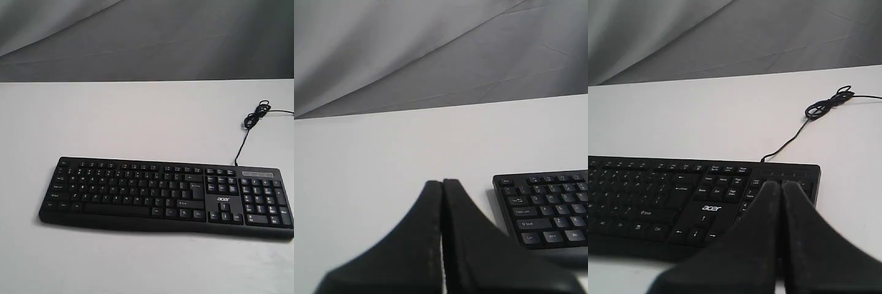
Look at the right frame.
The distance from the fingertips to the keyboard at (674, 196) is 28.2 centimetres.
